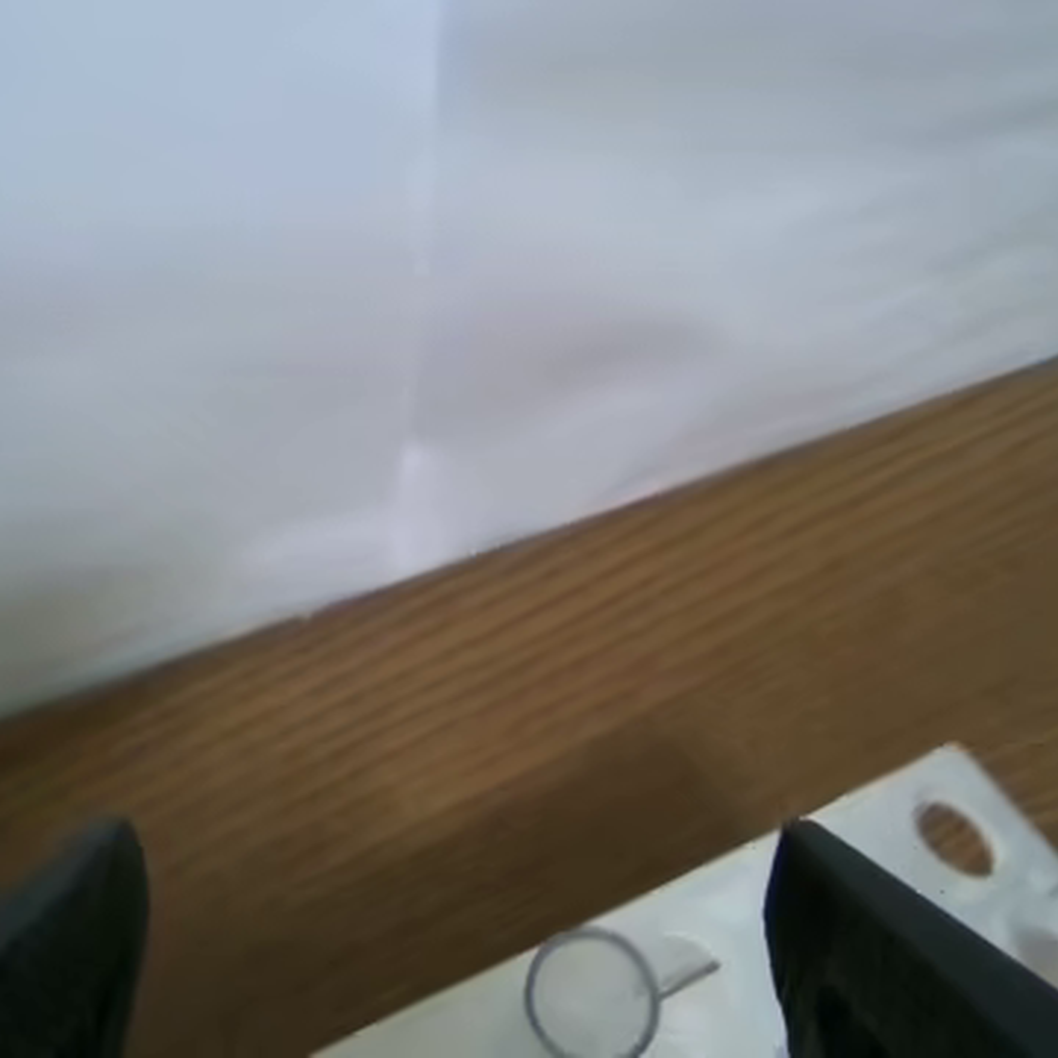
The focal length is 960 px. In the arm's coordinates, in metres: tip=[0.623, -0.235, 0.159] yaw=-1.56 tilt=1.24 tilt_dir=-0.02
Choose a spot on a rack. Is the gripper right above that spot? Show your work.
Rack: pixel (936, 839)
Where the gripper would land: below the picture
Gap right in the picture ≈ 0.092 m
Gap up in the picture ≈ 0.046 m
Picture right, in the arm's axes = (cos(yaw), sin(yaw)) = (cos(-1.56), sin(-1.56)) = (0.011, -1.000)
Picture up, in the arm's axes = (-sin(yaw), cos(yaw)) = (1.000, 0.011)
Move = gap right × picture right + gap up × picture up = 0.092 × (0.011, -1.000) + 0.046 × (1.000, 0.011) = (0.047, -0.091) m
Goal = tip + move = (0.623, -0.235) + (0.047, -0.091) = (0.670, -0.326) m
Distance to move = √(0.047² + (-0.091)²) = 0.102 m
Lined up (within 0.02 m)? 0.102 ≥ 0.02, so no
